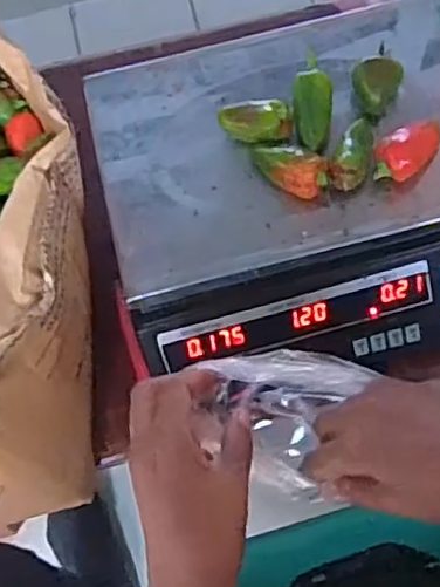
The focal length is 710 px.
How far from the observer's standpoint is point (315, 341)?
0.62m

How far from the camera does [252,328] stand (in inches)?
24.00

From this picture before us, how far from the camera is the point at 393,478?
1.236 ft

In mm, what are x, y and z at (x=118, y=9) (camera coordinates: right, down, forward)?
(-174, -490, 1248)

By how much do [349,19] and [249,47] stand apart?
0.322ft

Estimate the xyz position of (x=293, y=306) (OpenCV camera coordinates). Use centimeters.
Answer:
(6.3, 1.1, 60.7)

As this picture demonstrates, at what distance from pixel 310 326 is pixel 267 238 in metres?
0.09

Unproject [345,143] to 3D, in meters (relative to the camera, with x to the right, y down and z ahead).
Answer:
(0.105, -0.125, 0.586)

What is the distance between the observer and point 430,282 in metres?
0.61

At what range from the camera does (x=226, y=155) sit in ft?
2.02

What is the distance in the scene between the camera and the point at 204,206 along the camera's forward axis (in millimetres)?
608

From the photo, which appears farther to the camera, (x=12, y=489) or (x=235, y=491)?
(x=12, y=489)

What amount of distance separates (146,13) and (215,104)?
0.71 m

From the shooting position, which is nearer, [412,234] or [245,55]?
[412,234]

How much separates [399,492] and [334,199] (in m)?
0.29

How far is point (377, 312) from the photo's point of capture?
61.4 cm

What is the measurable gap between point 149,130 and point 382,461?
0.38m

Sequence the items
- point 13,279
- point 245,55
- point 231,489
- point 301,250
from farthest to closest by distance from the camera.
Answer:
point 245,55
point 301,250
point 13,279
point 231,489

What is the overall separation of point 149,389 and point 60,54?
95.7 centimetres

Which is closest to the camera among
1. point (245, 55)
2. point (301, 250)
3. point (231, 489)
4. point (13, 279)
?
point (231, 489)

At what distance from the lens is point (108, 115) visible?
0.65m

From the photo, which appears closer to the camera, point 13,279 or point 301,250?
point 13,279

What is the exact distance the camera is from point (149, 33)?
4.123 ft
